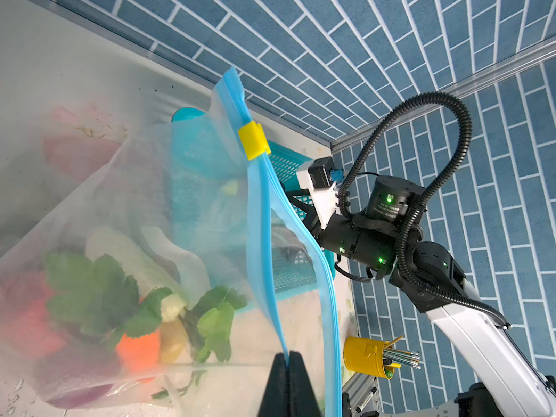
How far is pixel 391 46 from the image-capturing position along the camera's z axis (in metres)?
0.500

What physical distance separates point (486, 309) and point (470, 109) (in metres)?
0.598

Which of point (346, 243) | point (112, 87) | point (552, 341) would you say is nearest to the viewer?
point (346, 243)

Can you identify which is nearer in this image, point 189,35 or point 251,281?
point 251,281

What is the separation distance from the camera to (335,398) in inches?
3.70

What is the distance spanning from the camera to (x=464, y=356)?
0.913ft

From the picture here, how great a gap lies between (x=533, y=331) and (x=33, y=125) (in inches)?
40.45

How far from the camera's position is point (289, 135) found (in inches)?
27.09

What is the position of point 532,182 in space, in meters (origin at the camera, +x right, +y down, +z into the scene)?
(0.627, -0.058, 0.558)

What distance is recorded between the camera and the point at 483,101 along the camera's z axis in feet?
2.073

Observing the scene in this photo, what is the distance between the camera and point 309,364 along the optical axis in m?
0.529

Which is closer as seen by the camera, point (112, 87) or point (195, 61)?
point (112, 87)

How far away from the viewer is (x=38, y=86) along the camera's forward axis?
1.019 ft

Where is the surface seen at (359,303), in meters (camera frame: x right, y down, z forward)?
(0.301, 0.329, 0.827)

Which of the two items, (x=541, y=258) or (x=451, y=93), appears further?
(x=451, y=93)

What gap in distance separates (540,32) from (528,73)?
0.087 m

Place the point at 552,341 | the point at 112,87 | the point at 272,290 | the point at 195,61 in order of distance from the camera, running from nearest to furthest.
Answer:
the point at 272,290, the point at 112,87, the point at 195,61, the point at 552,341

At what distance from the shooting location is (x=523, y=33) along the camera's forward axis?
0.516 metres

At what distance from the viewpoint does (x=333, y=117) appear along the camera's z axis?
73.7 cm

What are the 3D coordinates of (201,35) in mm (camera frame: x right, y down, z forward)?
(-130, -273, 427)

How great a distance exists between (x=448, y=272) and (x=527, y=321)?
0.512 metres

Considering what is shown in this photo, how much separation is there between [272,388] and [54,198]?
0.353 meters

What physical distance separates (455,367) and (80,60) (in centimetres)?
104.7
